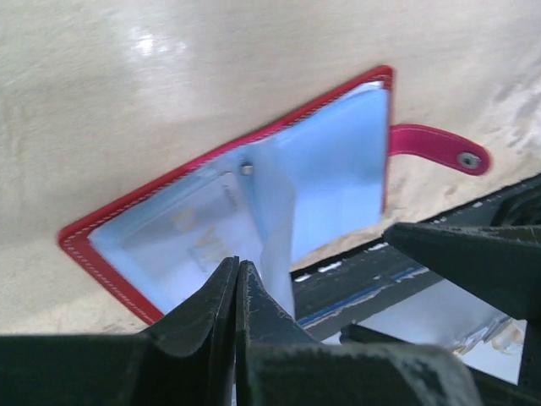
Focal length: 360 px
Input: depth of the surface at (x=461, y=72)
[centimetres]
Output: The camera is 19.7 centimetres from the surface at (x=461, y=72).
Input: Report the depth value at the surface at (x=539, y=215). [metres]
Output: The camera is 0.390 metres from the surface at (x=539, y=215).
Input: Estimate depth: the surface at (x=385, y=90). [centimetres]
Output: About 17.0 centimetres from the camera.
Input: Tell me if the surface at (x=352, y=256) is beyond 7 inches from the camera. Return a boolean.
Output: True
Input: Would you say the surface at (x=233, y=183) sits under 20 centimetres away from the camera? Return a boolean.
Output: True
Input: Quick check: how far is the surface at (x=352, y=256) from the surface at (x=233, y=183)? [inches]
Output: Estimated: 5.6 inches.
